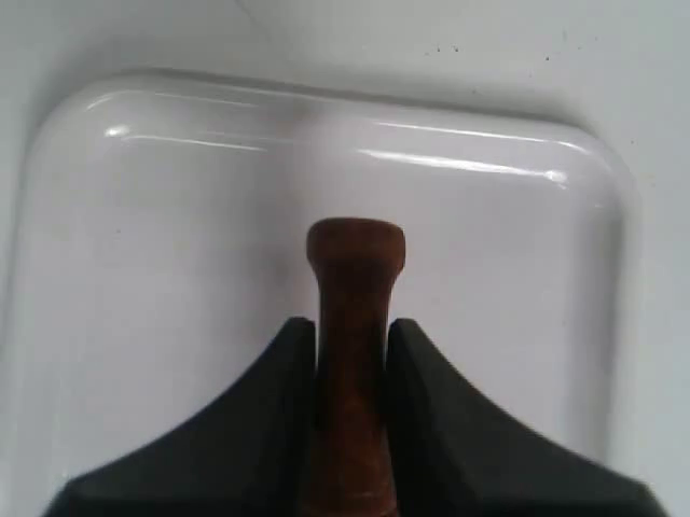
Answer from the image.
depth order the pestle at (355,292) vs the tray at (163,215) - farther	the tray
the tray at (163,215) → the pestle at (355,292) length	8.9 cm
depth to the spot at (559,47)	19.1 cm
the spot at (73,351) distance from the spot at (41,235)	3.9 cm
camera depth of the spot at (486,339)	18.6 cm
